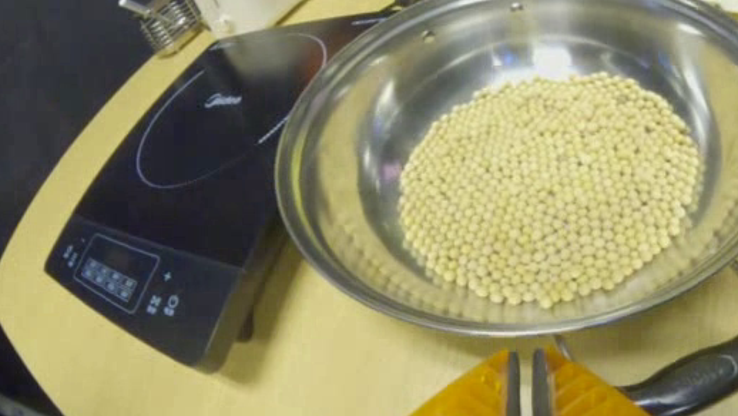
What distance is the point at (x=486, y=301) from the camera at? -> approximately 8.8 inches
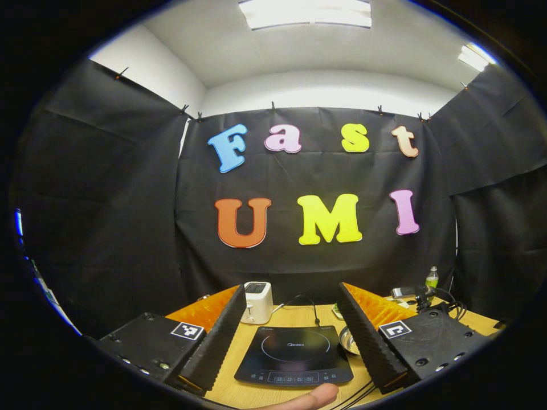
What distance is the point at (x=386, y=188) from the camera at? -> approximately 35.9 inches
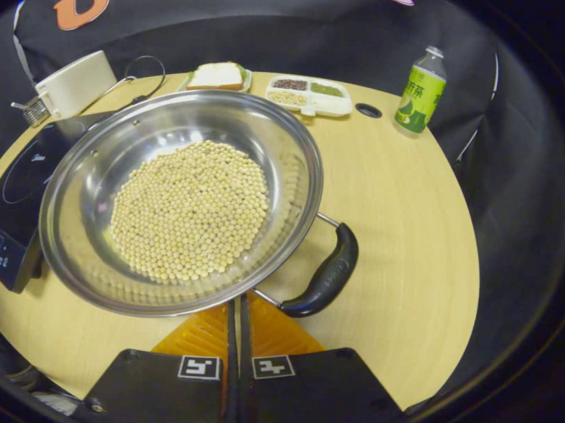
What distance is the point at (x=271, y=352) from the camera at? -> approximately 3.3 inches
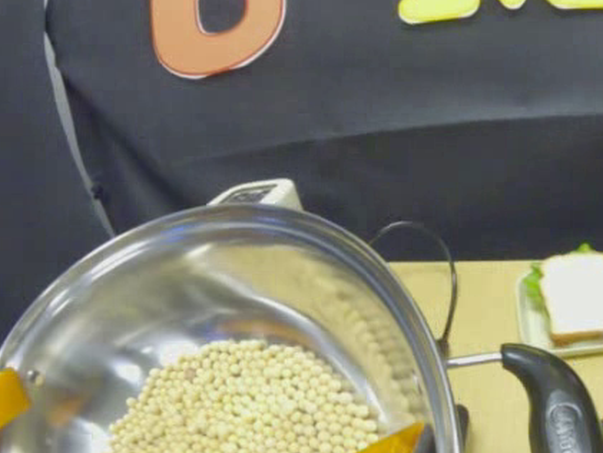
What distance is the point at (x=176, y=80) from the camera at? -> approximately 29.5 inches
